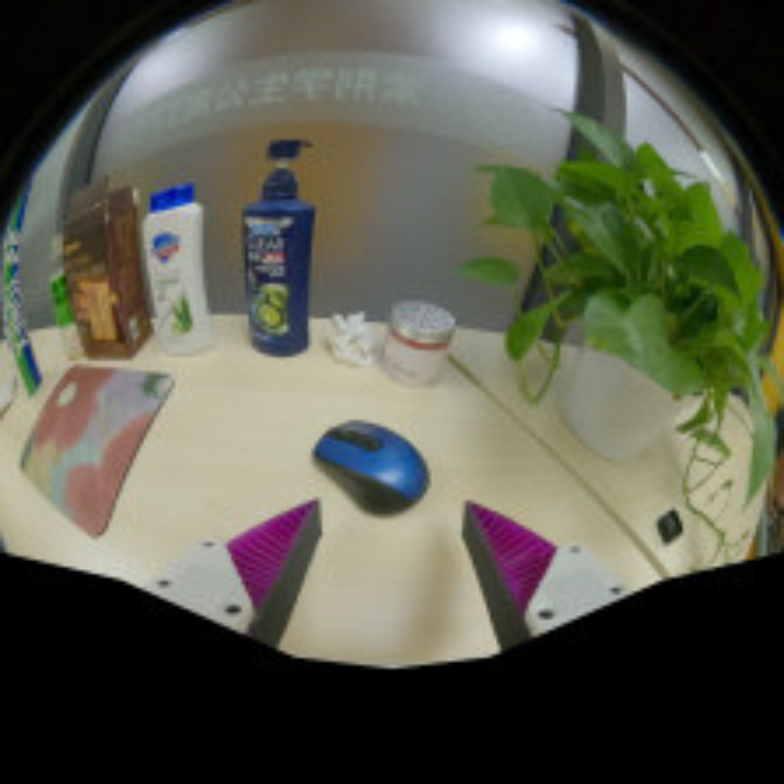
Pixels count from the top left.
> Does the blue bottle at (278, 225) fail to be nearer the camera than the leafy plant at (645, 313)? Answer in JSON.
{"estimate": "yes"}
> Putting the blue bottle at (278, 225) and the leafy plant at (645, 313) in a lunchbox without changing their sideways order in the image, on which side does the leafy plant at (645, 313) end up: left or right? Answer in JSON.
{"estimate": "right"}
> Before grasping, the arm should get the white bottle at (176, 222) into the image centre. Should the camera yaw left or right? Answer in JSON.
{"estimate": "left"}
> Would pushing the leafy plant at (645, 313) away from the small dark mouse at (376, 467) send it rightward in this image? Answer in JSON.
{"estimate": "yes"}
> If a depth image from this camera shows near things brighter, would the leafy plant at (645, 313) appear brighter than the white bottle at (176, 222)? Answer in JSON.
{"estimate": "yes"}
> Which side of the small dark mouse at (376, 467), left or right, should a spoon go if it must sit between the small dark mouse at (376, 467) and the white bottle at (176, 222) in the picture? Answer in JSON.
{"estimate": "left"}
